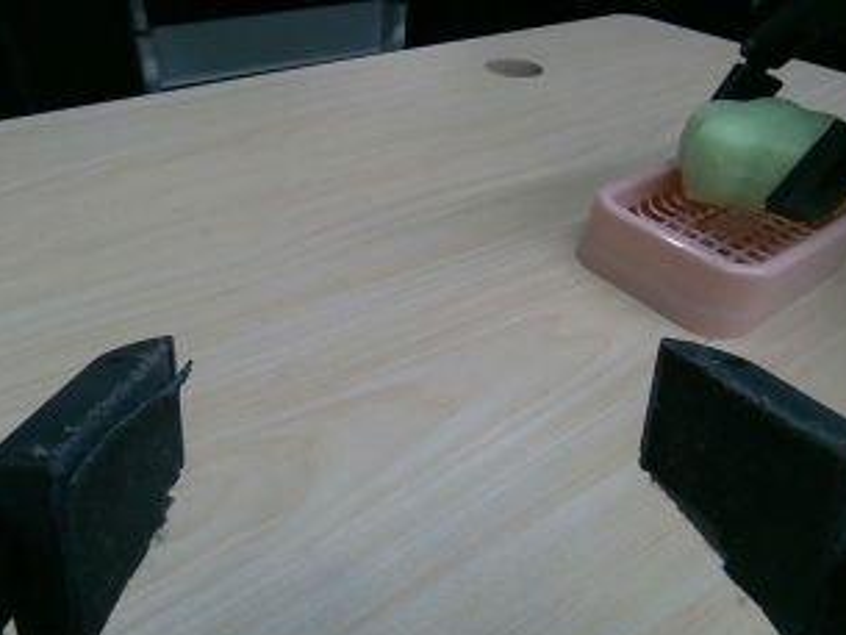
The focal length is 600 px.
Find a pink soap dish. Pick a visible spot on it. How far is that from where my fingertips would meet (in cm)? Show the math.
Where the fingertips would meet: at (412, 373), depth ~ 11.4 cm
Pink soap dish: at (717, 264), depth ~ 24.2 cm
Ahead = object depth - fingertip depth = 24.2 - 11.4 = 12.8 cm
Right of the fingertips ~ 13.5 cm
Down from the fingertips ~ -3.5 cm
Straight-line distance = sqrt(ahead**2 + right**2 + down**2) = sqrt(12.8**2 + 13.5**2 + (-3.5)**2) = 18.9 cm
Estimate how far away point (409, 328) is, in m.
0.258
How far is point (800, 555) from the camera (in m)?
0.068
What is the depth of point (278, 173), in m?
0.355
